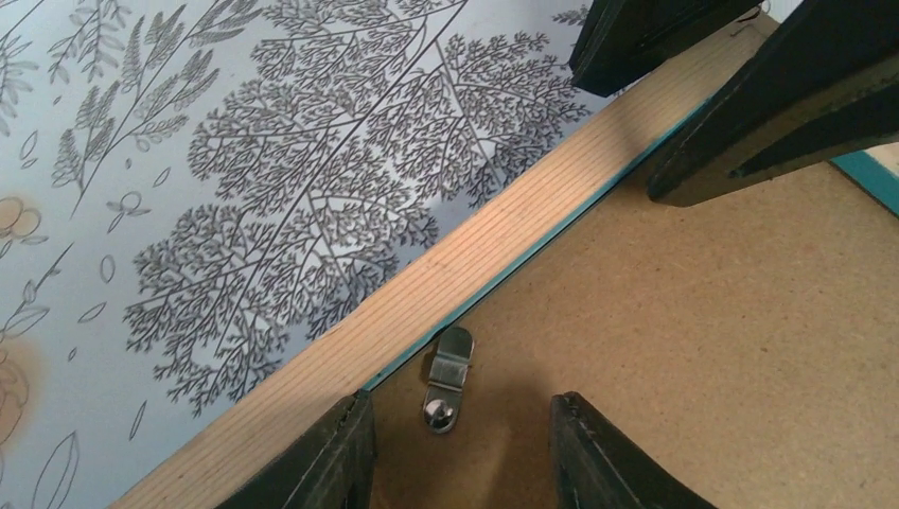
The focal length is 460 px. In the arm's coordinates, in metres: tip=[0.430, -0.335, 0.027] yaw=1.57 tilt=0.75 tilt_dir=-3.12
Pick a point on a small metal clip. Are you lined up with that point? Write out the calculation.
Small metal clip: pixel (451, 363)
Going straight down, the gripper lands at: (460, 418)
Gap right in the picture ≈ -0.002 m
Gap up in the picture ≈ 0.011 m
Picture right, in the arm's axes = (cos(yaw), sin(yaw)) = (cos(1.57), sin(1.57)) = (0.001, 1.000)
Picture up, in the arm's axes = (-sin(yaw), cos(yaw)) = (-1.000, 0.001)
Move = gap right · picture right + gap up · picture up = -0.002 · (0.001, 1.000) + 0.011 · (-1.000, 0.001) = (-0.011, -0.002) m
New position = tip + move = (0.430, -0.335) + (-0.011, -0.002) = (0.419, -0.337) m
Distance to move = √((-0.011)² + (-0.002)²) = 0.011 m
Lined up (within 0.02 m)? 0.011 < 0.02, so yes
